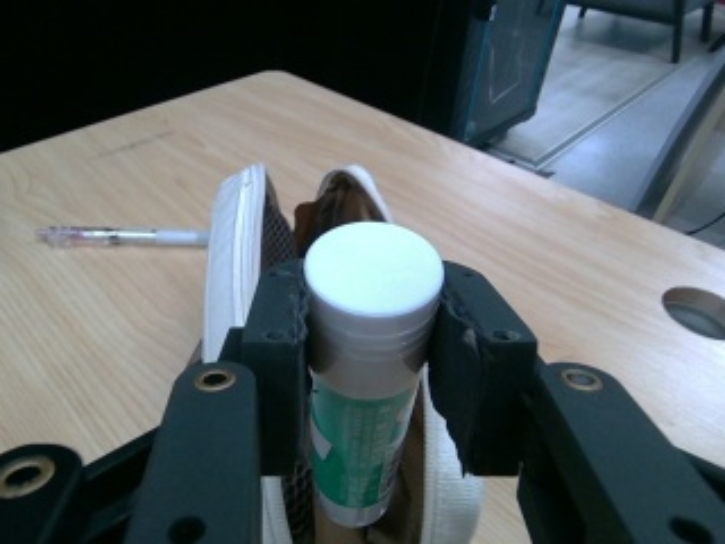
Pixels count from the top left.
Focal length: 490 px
1. Point x=130, y=196 nearer to the lens than the tube located at x=370, y=282? Reply YES or NO.
NO
2. distance camera point x=334, y=116
About 54.4 centimeters
3. which of point x=161, y=216 and point x=551, y=146 does the camera see from farther away
Point x=551, y=146
4. Hey, which is nearer the camera, point x=66, y=257 or point x=621, y=55?
Point x=66, y=257
5. is the camera less than 600 centimeters away from point x=651, y=62
Reply YES or NO.
YES
6. Between point x=621, y=55 and the tube located at x=370, y=282, how far is it?
About 317.7 centimeters
